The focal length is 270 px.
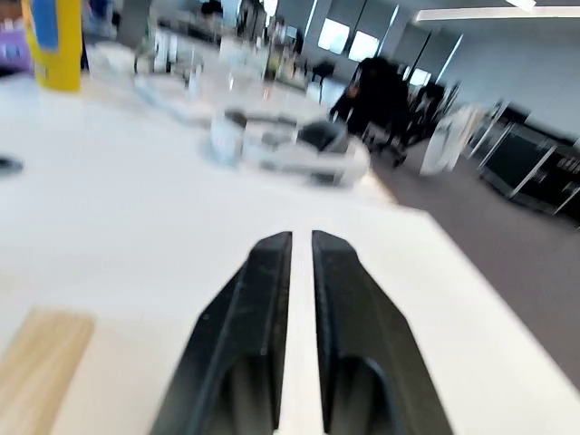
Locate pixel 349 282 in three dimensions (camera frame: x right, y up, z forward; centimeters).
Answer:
(1.4, -1.3, 6.8)

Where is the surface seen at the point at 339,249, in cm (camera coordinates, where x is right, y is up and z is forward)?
(1.3, -0.6, 8.0)

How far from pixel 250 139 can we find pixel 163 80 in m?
0.300

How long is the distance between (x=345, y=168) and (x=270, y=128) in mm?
186

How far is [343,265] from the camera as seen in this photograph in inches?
2.87

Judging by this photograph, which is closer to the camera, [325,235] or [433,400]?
[433,400]

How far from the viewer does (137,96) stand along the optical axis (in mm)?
600

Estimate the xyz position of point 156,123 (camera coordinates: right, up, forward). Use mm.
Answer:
(-260, 201, 520)

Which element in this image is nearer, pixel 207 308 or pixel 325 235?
pixel 207 308

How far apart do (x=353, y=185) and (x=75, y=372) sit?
0.497m

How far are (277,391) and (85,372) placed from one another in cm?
18.3

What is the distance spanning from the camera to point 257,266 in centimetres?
7.3

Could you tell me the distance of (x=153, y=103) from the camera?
23.27 inches

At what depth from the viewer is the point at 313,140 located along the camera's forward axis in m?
0.591

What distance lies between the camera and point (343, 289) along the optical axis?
6.6 cm

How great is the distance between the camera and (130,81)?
2.188ft

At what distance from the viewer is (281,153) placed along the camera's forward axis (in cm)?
45.2

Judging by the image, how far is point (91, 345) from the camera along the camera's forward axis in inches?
7.50

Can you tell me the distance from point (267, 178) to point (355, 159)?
6.54 inches

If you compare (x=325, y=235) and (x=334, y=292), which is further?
(x=325, y=235)
